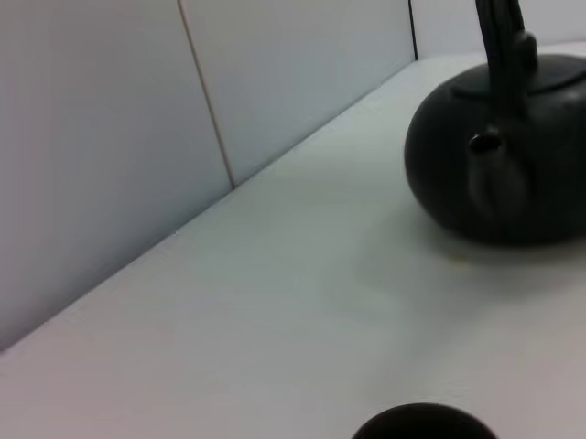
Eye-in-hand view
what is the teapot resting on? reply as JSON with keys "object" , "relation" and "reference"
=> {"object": "teapot", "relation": "on", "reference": "white surface"}
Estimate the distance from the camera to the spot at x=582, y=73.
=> 28.9 cm
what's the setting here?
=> A plain white surface with light grey panels along its back edge.
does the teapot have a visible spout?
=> Yes, its spout is visible.
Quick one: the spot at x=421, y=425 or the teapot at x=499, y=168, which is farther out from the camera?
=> the teapot
